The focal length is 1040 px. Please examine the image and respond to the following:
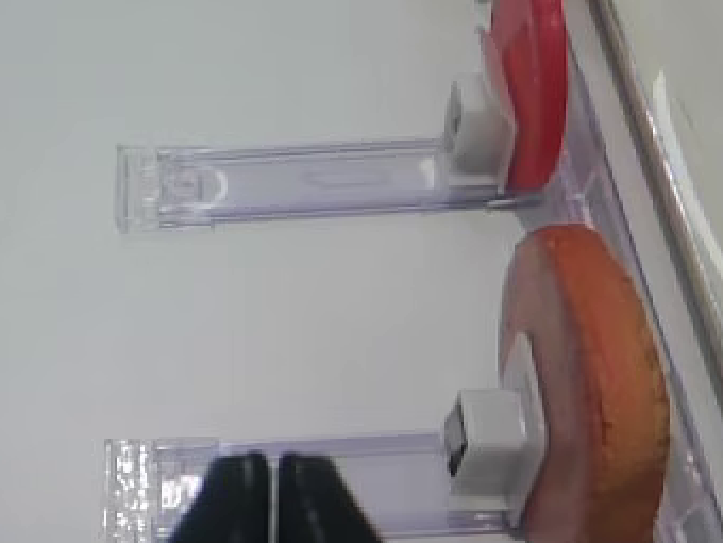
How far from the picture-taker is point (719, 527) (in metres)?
0.33

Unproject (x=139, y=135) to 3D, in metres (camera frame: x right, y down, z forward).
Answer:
(-0.090, -0.055, 0.417)

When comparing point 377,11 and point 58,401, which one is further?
point 377,11

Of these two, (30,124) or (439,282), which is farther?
(30,124)

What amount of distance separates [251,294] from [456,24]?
164 mm

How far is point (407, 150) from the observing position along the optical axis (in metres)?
0.42

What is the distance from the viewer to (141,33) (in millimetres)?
451

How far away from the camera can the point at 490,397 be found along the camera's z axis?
305 mm

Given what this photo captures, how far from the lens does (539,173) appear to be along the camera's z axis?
37.2cm

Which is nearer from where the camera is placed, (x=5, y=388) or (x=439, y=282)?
(x=5, y=388)

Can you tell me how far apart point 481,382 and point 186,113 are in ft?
0.54

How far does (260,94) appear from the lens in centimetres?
43.2

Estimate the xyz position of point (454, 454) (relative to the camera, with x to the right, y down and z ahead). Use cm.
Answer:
(2.7, 5.4, 31.3)

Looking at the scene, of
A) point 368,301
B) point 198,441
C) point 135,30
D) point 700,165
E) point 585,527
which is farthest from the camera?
point 135,30

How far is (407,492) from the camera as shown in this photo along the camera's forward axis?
0.34 metres

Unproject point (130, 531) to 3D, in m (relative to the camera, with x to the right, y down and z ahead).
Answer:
(-0.072, 0.081, 0.323)

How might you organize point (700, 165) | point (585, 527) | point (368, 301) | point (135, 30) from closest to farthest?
point (585, 527)
point (368, 301)
point (700, 165)
point (135, 30)

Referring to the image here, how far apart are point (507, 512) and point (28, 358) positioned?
0.553ft

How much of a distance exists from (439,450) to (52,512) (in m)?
0.13

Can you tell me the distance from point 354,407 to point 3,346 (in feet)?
0.41

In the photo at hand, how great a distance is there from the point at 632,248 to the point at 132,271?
180 millimetres

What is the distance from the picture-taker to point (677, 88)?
438mm

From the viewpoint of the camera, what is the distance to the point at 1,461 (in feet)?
1.10
